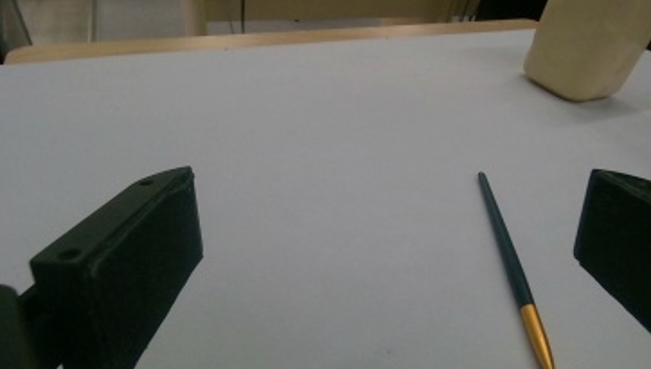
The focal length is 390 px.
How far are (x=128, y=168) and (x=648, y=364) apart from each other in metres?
0.293

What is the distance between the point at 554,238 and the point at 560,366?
0.085m

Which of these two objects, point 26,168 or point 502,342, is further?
point 26,168

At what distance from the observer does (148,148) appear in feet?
0.857

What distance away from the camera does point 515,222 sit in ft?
0.777

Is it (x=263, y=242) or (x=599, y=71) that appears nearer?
(x=263, y=242)

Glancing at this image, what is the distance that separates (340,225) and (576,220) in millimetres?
155

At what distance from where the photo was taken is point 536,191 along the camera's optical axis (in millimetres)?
263

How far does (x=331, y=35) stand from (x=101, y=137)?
34.4cm

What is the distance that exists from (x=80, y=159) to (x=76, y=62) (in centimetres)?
14.9

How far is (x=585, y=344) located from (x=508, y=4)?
1497mm

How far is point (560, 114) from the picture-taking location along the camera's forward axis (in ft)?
1.183

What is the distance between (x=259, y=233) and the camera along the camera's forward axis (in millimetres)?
214

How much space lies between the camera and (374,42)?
0.464 meters

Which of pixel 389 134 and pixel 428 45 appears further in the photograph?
pixel 428 45

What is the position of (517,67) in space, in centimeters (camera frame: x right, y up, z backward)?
(22.5, 13.7, -44.3)

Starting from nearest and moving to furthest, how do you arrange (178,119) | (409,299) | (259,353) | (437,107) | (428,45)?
(259,353) < (409,299) < (178,119) < (437,107) < (428,45)

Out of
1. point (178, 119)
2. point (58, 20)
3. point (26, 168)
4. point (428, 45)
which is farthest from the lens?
point (58, 20)

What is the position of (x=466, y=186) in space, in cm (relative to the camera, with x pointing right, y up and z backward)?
(9.7, -0.1, -26.2)

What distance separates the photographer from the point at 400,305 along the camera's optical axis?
186 millimetres

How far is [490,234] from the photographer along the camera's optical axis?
227 millimetres

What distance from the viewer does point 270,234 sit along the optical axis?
21.3 centimetres

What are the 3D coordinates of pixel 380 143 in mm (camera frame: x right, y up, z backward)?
(42, 31, -293)
